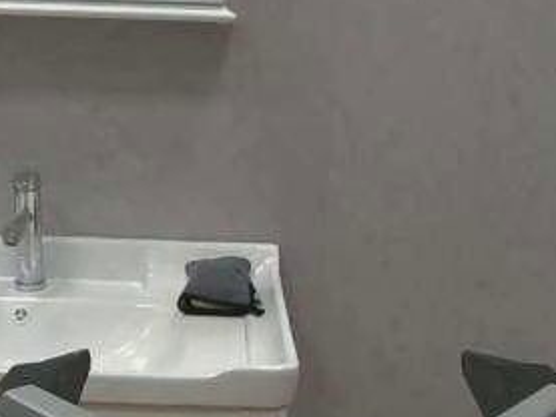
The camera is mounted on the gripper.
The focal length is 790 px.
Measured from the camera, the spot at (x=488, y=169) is 1.33 m away.
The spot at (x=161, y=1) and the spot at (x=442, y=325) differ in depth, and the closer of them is the spot at (x=161, y=1).
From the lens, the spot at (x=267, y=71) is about 1.28 m away.
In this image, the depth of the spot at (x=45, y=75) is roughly 1.26 m.
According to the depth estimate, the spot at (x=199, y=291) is 1.16 m from the camera.
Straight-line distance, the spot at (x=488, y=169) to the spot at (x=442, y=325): 0.28 m.
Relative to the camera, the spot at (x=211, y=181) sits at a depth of 1.31 m.
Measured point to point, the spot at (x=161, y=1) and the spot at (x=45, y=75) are 0.25 m apart.
